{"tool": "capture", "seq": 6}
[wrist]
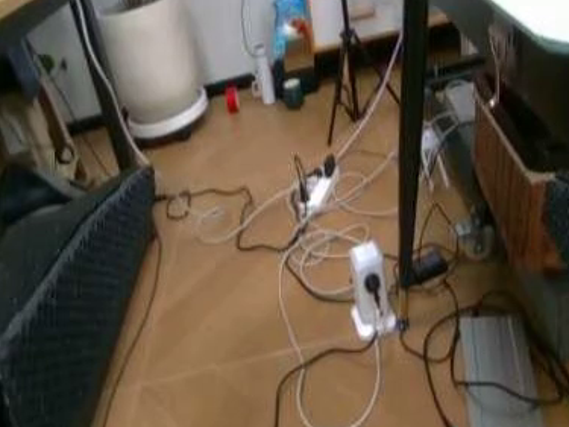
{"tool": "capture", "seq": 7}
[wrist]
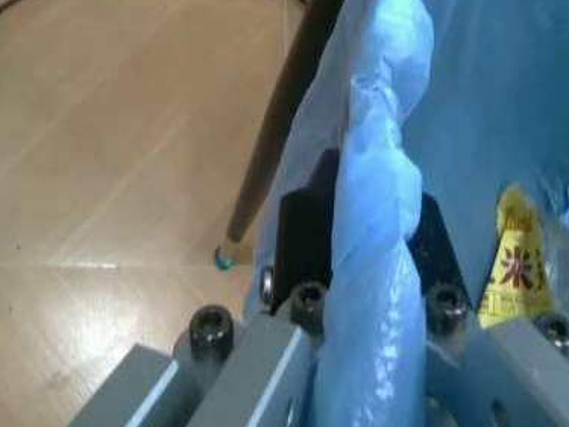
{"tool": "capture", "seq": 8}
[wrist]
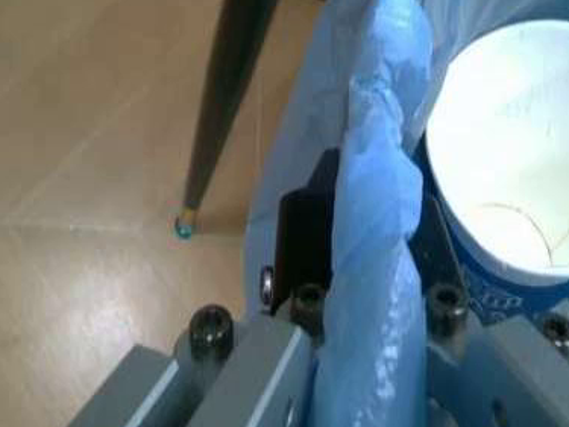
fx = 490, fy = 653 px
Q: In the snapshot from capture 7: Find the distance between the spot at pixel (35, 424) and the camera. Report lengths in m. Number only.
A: 0.76
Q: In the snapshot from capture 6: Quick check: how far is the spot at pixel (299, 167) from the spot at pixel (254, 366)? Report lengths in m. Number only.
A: 0.79
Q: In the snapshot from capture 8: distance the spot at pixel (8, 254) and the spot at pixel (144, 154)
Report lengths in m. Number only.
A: 0.24
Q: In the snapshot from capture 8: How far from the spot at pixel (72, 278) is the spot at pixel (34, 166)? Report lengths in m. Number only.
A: 0.15
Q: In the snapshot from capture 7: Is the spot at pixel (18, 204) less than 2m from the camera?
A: Yes.
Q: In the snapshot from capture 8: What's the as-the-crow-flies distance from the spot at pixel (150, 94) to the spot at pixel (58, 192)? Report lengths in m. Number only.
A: 0.19
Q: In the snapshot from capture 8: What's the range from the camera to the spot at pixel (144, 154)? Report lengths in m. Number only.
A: 0.86
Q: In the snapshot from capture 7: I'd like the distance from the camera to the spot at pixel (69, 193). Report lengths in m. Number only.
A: 0.84
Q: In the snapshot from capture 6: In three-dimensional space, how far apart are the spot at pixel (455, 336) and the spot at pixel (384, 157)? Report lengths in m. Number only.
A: 0.76
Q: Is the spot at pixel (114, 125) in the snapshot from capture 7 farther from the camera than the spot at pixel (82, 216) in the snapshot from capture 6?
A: Yes.
